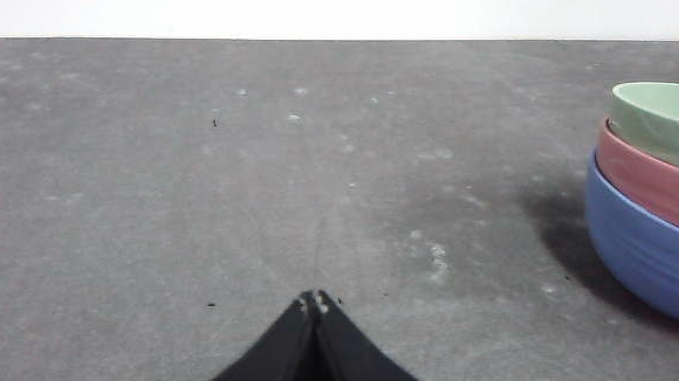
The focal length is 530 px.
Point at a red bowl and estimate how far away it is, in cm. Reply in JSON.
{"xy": [646, 178], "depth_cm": 25.6}
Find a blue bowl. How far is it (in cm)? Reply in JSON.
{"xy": [636, 242], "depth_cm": 26.6}
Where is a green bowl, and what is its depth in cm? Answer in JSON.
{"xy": [644, 118], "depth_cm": 25.7}
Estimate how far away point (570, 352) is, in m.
0.279
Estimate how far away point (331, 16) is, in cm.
77.7
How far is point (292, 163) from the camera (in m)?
0.453
